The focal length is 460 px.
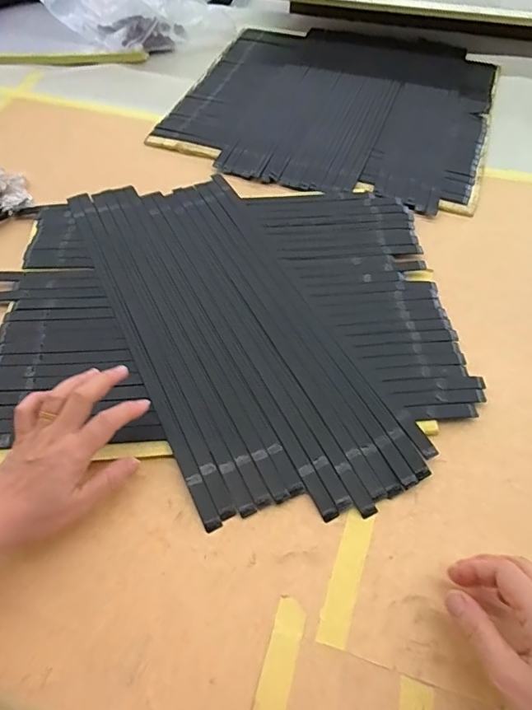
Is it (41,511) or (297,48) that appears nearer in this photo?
(41,511)

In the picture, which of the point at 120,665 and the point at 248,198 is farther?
the point at 248,198

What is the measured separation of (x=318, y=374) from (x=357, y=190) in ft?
1.083

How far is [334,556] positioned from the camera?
1.315ft

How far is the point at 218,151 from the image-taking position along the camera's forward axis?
28.85 inches

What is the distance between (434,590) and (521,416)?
0.201 m

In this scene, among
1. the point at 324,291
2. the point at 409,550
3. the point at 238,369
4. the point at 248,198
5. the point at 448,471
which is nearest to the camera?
the point at 409,550

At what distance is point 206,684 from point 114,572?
0.372ft

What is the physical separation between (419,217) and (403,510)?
0.411 meters

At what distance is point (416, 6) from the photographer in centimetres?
96.5

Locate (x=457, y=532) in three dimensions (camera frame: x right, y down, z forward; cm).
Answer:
(17.1, 15.9, 41.5)

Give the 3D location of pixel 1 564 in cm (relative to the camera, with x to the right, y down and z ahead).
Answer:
(-22.2, 17.6, 38.8)

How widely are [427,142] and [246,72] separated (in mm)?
383

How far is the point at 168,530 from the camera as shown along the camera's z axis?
1.355 feet

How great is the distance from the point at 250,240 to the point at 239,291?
9.2cm

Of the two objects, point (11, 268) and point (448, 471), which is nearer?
point (448, 471)

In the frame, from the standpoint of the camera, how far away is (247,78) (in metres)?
0.869

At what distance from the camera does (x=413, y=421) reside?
461mm

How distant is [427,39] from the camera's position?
36.86 inches

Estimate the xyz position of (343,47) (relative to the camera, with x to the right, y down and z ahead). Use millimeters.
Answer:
(158, -625, 941)

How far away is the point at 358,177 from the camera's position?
69.6cm

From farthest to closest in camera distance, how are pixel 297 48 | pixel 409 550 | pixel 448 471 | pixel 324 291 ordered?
pixel 297 48, pixel 324 291, pixel 448 471, pixel 409 550

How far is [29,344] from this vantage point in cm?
52.0
